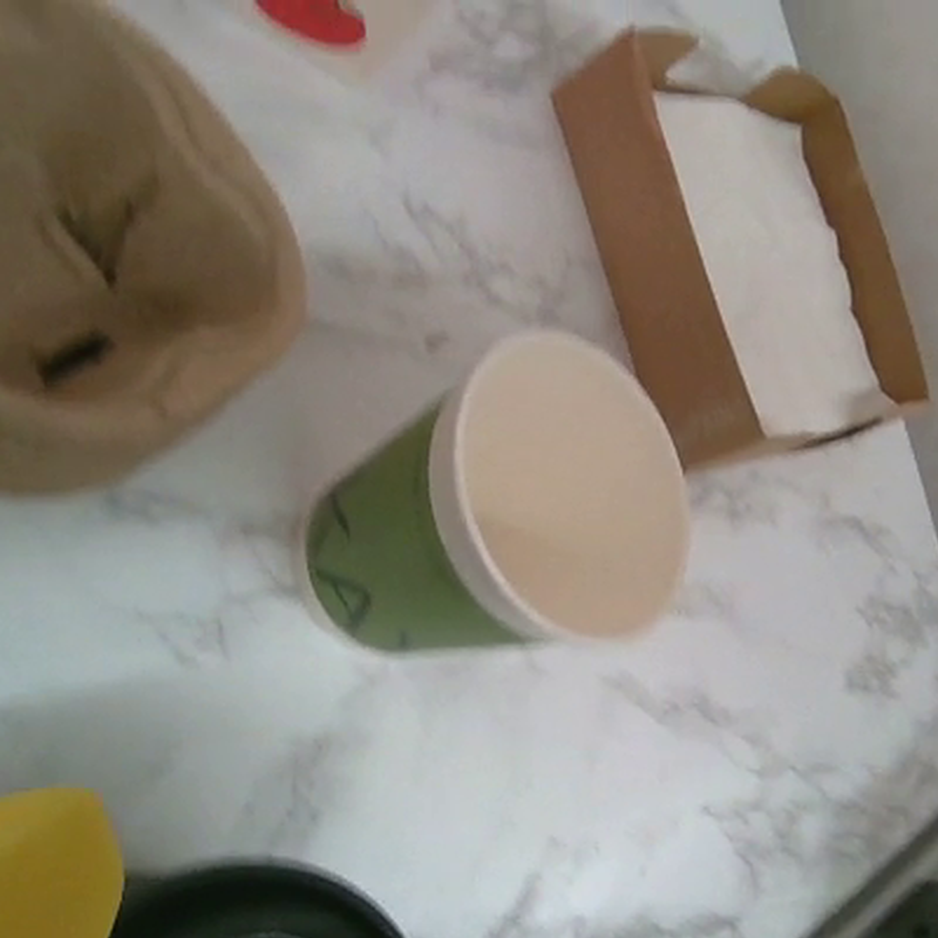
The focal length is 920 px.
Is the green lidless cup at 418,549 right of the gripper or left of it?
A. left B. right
A

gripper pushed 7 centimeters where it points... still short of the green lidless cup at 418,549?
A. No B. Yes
B

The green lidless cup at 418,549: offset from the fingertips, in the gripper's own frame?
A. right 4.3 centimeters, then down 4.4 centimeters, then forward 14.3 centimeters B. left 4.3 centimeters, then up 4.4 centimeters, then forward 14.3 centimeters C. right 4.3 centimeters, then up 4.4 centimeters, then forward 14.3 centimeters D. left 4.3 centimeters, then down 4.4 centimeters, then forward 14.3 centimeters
D

